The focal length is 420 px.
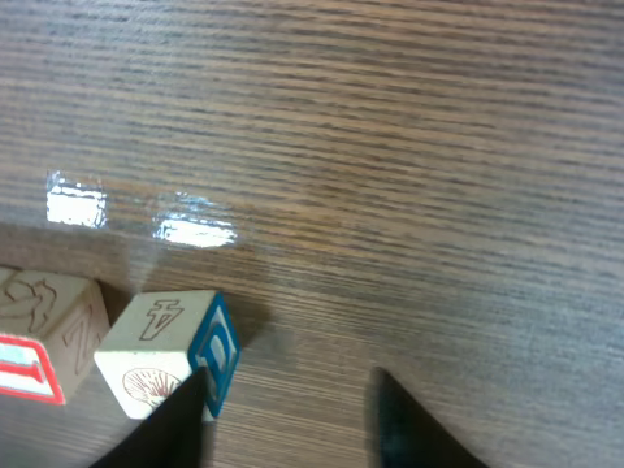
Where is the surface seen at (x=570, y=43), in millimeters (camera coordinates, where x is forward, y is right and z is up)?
(88, 53, 39)

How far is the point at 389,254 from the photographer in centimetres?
12.0

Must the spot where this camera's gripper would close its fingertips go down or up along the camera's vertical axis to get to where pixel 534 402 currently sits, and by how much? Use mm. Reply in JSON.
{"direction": "down", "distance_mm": 21}

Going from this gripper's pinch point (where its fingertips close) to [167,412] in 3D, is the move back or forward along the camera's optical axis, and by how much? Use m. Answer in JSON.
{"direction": "back", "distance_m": 0.026}

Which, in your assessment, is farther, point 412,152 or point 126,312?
point 126,312

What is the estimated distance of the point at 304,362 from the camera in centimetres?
14.7

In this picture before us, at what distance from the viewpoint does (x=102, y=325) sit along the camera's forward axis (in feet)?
0.48

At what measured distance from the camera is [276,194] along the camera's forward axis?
4.53 inches

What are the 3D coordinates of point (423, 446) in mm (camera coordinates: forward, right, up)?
(62, 16, -31)

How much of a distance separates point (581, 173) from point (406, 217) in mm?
42

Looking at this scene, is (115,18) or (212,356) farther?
(212,356)

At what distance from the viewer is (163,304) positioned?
0.13 m

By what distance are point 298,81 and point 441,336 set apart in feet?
0.29

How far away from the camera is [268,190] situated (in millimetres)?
115

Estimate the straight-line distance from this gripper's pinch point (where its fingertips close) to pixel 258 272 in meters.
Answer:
0.04

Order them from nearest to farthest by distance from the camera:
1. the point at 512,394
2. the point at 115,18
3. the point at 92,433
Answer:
the point at 115,18, the point at 512,394, the point at 92,433

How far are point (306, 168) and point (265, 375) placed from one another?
83mm

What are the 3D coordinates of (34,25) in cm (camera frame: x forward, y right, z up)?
(10.0, -6.8, 5.1)

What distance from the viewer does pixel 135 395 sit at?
0.402 feet

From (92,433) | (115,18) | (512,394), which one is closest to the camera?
(115,18)

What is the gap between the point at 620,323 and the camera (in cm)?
12.2

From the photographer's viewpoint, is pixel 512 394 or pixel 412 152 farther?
pixel 512 394

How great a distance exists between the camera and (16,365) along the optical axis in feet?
0.41

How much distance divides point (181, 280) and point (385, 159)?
0.247 feet

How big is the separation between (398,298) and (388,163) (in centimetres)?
4.3

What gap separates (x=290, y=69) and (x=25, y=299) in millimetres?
109

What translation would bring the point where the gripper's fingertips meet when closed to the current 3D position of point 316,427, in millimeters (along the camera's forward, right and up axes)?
(71, 6, -41)
